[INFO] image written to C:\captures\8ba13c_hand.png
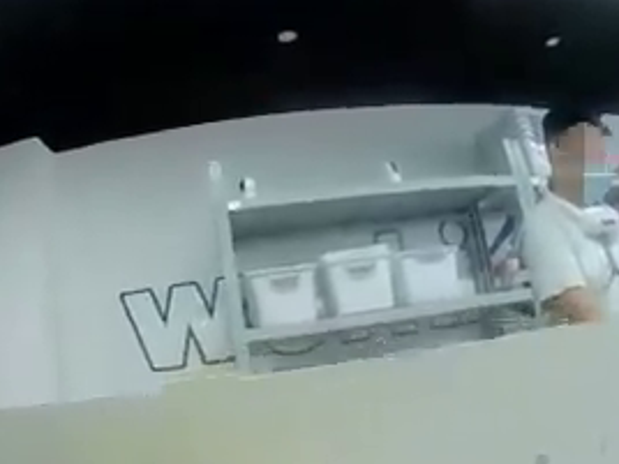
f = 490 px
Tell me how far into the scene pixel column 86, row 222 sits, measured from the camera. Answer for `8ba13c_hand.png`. 2.60 m
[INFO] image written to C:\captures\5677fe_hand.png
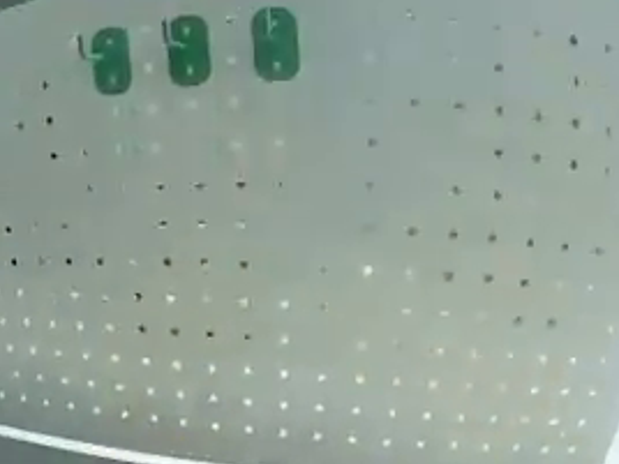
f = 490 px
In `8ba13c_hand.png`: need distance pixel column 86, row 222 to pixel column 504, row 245 2.53 m
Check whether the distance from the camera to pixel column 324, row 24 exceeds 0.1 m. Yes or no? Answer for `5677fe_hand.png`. yes
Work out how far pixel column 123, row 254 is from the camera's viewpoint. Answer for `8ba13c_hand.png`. 2.57 m
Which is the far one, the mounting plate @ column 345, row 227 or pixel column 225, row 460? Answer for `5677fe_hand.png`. pixel column 225, row 460
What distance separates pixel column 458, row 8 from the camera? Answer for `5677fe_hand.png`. 0.26 m
